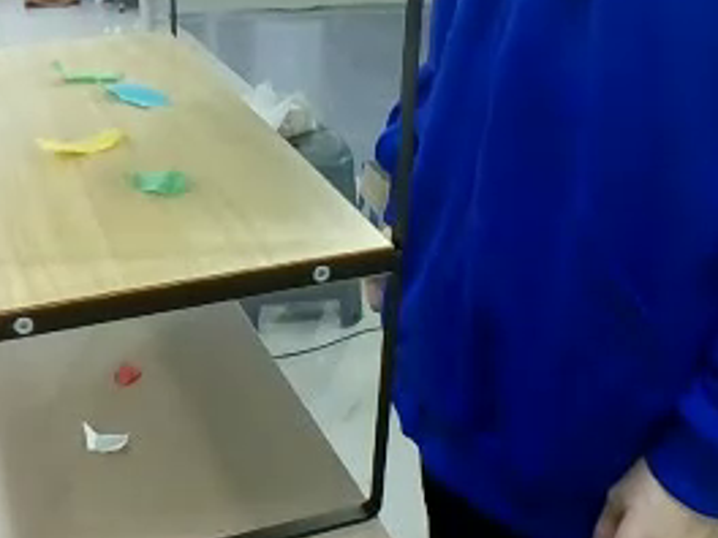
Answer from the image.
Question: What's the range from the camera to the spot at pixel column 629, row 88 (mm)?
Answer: ~489 millimeters

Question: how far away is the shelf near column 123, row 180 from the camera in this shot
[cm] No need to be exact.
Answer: ~48 centimeters

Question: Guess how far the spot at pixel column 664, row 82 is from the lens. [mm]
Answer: ~477 millimeters

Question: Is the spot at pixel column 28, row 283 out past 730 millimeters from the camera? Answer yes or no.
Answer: No

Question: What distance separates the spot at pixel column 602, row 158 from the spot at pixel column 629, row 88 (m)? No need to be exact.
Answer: ~0.04 meters

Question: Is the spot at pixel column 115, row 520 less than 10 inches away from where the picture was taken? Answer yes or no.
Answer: No

